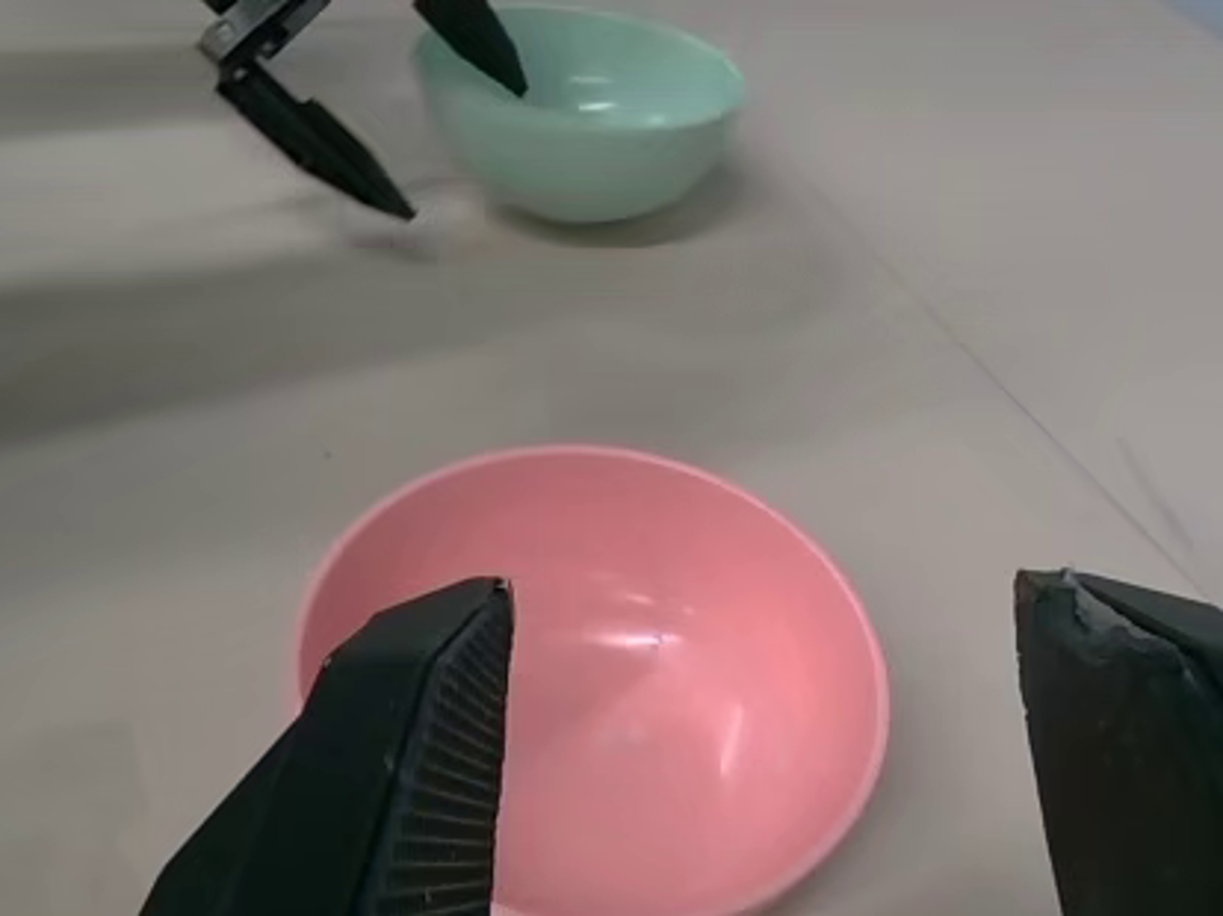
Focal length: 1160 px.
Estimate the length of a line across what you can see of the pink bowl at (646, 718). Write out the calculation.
Real size: about 13.1 cm
Edges: (431, 475), (793, 885)
Apparent size = sqrt((793 - 431)^2 + (885 - 475)^2) = 547 px
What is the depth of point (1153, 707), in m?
0.07
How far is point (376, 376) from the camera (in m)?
0.39
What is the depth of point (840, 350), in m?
0.44
